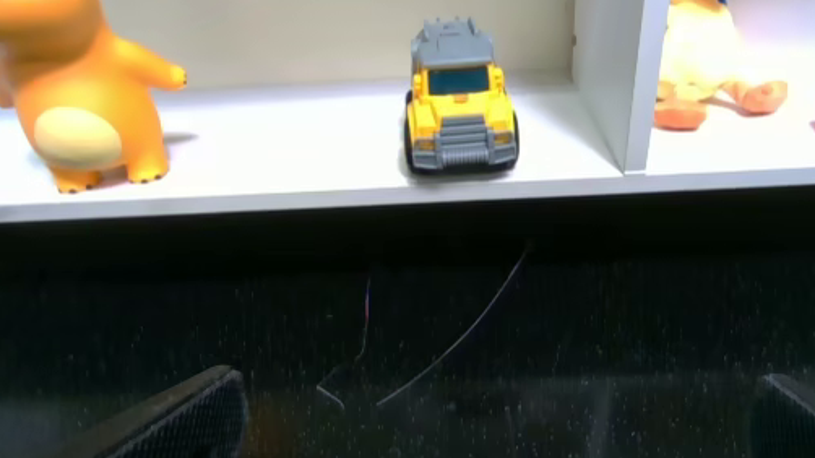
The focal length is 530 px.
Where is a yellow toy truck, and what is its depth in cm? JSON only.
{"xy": [463, 122], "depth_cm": 27.1}
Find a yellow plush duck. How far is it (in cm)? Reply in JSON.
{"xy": [700, 62], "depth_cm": 34.3}
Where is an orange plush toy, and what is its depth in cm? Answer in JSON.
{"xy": [77, 75], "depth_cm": 27.6}
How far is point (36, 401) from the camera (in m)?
0.30
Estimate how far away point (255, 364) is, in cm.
31.8
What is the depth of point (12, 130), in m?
0.40
